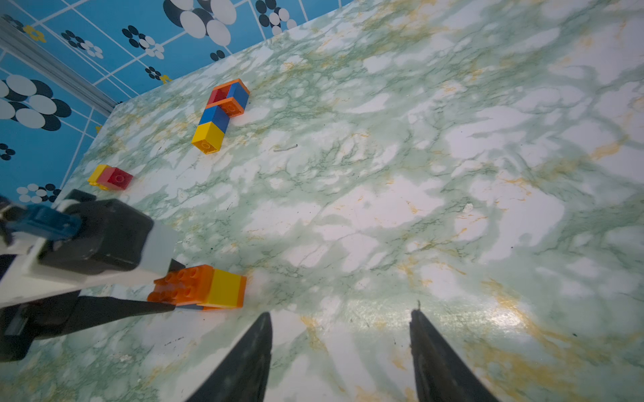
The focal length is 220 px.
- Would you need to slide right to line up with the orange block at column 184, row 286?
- no
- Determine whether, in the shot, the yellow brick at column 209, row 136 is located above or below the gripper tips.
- above
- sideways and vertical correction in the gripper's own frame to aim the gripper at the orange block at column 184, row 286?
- left by 0.153 metres and down by 0.084 metres
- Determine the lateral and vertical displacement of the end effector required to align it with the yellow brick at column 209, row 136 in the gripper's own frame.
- left by 0.226 metres and up by 0.002 metres
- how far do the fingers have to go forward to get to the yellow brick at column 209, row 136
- 0.329 metres
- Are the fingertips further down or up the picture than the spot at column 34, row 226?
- down
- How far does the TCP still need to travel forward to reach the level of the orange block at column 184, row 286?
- 0.096 metres
